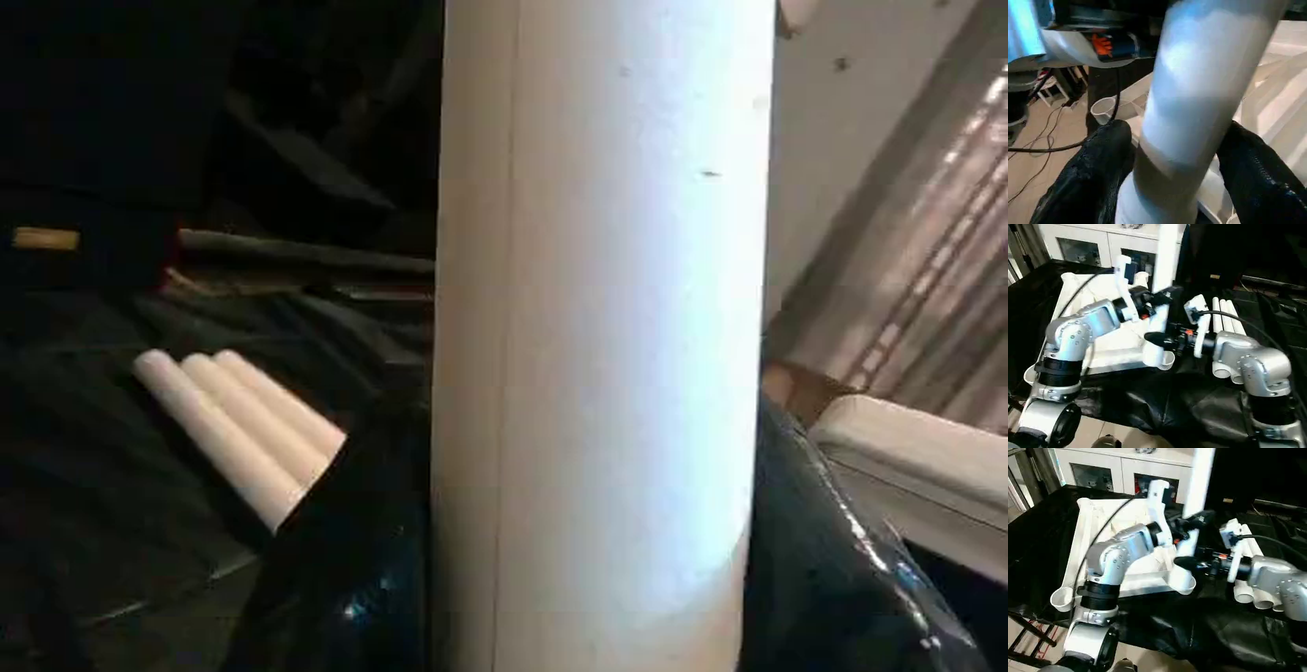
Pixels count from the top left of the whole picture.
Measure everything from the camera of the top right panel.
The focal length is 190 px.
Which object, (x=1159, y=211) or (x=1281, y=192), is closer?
(x=1281, y=192)

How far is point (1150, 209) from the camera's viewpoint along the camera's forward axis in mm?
93

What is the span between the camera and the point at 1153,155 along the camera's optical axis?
3.20 inches

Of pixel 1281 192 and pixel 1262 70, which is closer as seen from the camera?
pixel 1281 192

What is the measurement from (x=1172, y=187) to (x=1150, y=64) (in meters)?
0.46

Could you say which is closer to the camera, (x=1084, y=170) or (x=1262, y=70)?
(x=1084, y=170)

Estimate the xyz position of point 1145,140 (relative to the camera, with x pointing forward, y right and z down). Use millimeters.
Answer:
(84, -5, 12)

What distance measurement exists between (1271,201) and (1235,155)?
0.02 metres

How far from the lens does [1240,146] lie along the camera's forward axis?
0.258 ft

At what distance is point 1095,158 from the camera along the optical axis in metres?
0.07

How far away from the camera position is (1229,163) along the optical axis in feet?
0.27

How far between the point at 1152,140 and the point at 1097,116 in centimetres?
30.0

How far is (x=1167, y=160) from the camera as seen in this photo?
0.08 meters

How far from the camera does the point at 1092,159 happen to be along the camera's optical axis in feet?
0.22

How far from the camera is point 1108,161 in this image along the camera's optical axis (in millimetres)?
70

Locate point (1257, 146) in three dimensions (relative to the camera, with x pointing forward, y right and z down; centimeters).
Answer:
(7.6, 4.1, 1.4)
